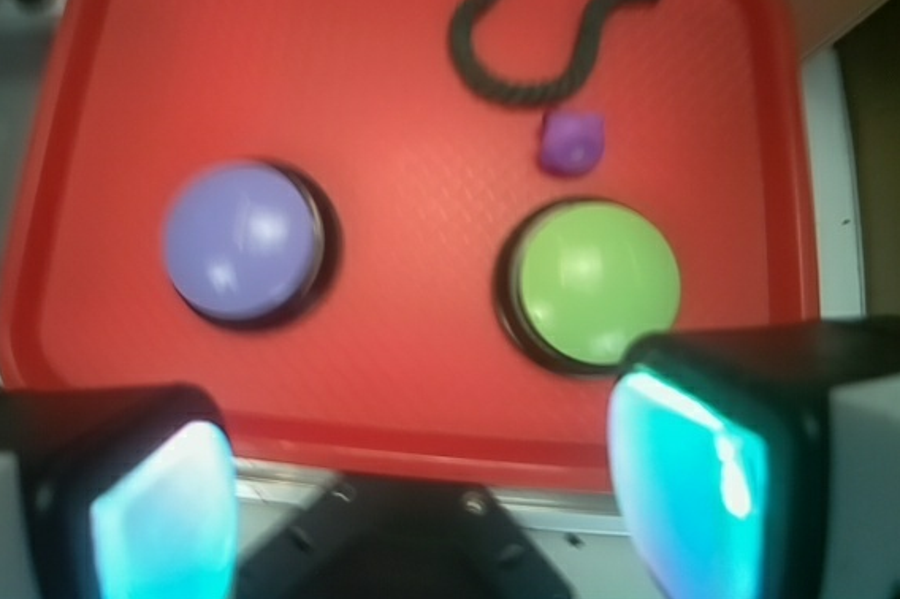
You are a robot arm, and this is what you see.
For someone facing the lens head-on, which arm, right or left, could reach the purple button near (243, 233) without crossing their body? -> right
If the purple button near (243, 233) were pushed sideways toward the image's nearest edge, would it go left or right? -> left
